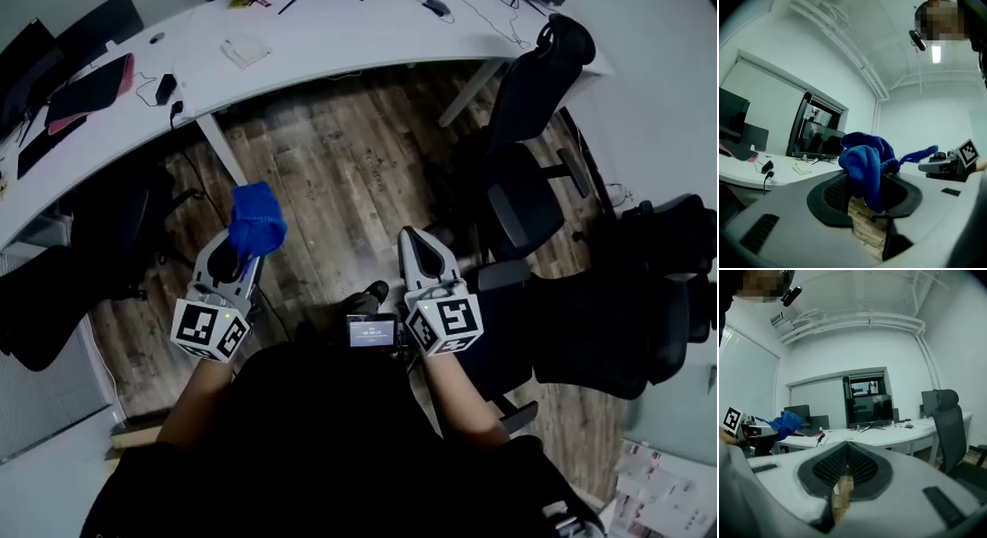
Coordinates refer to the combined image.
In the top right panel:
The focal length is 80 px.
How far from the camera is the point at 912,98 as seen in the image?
6.590 ft

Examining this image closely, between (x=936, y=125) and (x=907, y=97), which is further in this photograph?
(x=907, y=97)

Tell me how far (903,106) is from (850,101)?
1.79 metres

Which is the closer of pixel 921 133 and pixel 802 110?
pixel 802 110

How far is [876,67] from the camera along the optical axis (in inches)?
77.21

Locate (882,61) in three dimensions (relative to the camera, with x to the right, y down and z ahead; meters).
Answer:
(0.802, -2.158, 1.694)

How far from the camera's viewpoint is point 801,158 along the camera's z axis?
0.92 metres

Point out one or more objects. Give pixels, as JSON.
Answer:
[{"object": "crumpled blue fabric cloth", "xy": [866, 156]}]

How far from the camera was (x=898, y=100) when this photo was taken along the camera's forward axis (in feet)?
7.57

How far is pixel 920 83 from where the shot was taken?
1.44 metres

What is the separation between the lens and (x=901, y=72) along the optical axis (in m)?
1.86

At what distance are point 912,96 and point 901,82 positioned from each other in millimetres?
620

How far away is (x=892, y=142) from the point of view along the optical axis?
7.192ft

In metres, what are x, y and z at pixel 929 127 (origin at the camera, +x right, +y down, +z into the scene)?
(2.083, -0.173, 1.589)

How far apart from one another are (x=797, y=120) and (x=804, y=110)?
18.6 centimetres

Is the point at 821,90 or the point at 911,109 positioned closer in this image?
the point at 821,90

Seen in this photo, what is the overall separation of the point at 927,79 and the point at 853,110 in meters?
2.57

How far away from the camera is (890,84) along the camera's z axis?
7.598 feet
